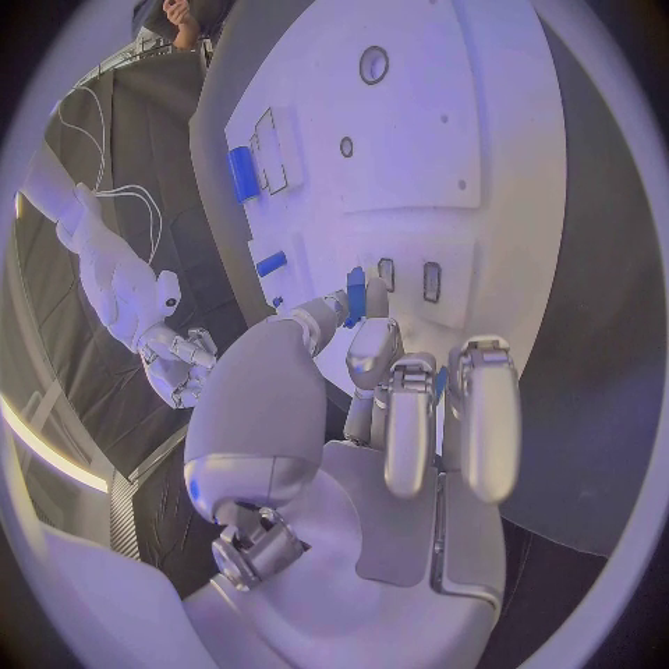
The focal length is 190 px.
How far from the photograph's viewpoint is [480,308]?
105 mm

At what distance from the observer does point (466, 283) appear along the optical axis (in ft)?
0.33

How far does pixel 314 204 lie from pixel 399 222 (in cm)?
9.0

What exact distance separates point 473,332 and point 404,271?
0.06 meters

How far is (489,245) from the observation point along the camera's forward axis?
8.4 cm

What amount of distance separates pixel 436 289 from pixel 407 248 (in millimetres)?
30

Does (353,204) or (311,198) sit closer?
(353,204)

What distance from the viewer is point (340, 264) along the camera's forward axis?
0.18 metres

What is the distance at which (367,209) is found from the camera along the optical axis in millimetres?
126

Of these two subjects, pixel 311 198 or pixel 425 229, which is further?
pixel 311 198

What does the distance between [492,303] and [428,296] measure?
0.04m

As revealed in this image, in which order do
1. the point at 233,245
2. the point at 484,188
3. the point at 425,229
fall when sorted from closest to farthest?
the point at 484,188 → the point at 425,229 → the point at 233,245

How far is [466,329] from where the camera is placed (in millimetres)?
119

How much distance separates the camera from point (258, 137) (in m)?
0.15

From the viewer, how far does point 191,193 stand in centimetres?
67.7

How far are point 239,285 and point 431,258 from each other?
548 mm

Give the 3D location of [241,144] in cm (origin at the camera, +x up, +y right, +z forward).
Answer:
(22.3, -13.8, 19.5)

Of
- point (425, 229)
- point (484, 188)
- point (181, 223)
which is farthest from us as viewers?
point (181, 223)

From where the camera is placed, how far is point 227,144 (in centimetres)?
22.1

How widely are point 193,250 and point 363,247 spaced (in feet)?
3.43

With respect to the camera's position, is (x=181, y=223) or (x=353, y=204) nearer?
(x=353, y=204)

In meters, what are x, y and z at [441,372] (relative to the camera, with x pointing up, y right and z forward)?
(-0.024, 0.088, 0.145)

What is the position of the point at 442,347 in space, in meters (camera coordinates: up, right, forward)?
(-0.007, 0.087, 0.141)
